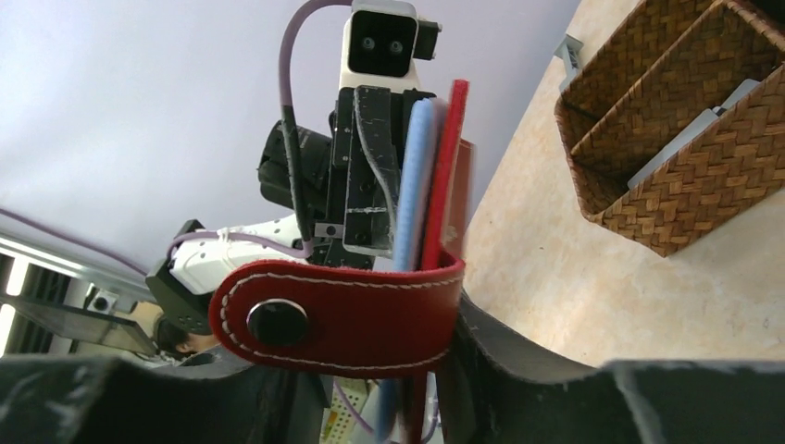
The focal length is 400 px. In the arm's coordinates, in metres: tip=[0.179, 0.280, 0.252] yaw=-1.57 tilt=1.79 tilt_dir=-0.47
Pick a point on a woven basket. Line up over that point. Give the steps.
Woven basket: at (723, 173)
Spot straight below the gripper: below the image
Offset right in the image ≈ 0.110 m
Offset up in the image ≈ 0.117 m
Image right, in the arm's axes = (cos(yaw), sin(yaw)) = (cos(-1.57), sin(-1.57)) = (0.001, -1.000)
Image up, in the arm's axes = (-sin(yaw), cos(yaw)) = (1.000, 0.001)
Move = offset right × image right + offset up × image up = 0.110 × (0.001, -1.000) + 0.117 × (1.000, 0.001) = (0.117, -0.110) m
Target = tip + move = (0.179, 0.280) + (0.117, -0.110) = (0.296, 0.170) m
Distance to move = √(0.117² + (-0.110)²) = 0.161 m
Lined up before moving (within 0.02 m)? 0.161 ≥ 0.02, so no
